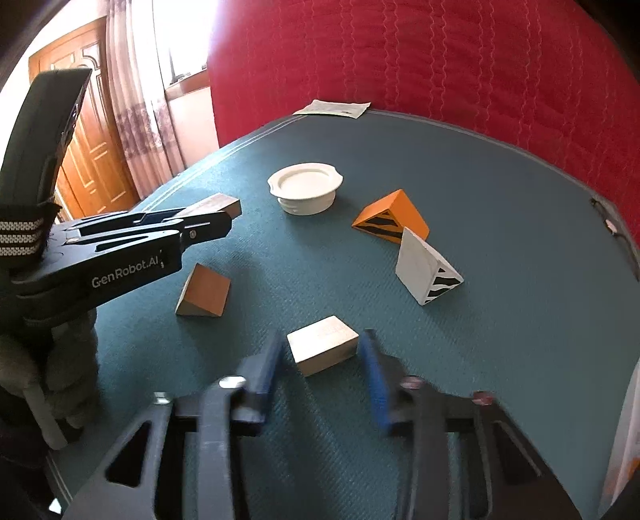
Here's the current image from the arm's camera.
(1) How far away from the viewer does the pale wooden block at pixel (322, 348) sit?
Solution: About 10.7 cm
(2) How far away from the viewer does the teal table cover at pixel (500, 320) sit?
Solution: About 12.5 cm
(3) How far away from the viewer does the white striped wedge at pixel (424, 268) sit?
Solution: About 12.6 cm
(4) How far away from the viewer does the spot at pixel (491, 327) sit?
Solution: About 12.4 cm
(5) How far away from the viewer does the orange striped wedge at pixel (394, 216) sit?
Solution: About 16.2 cm
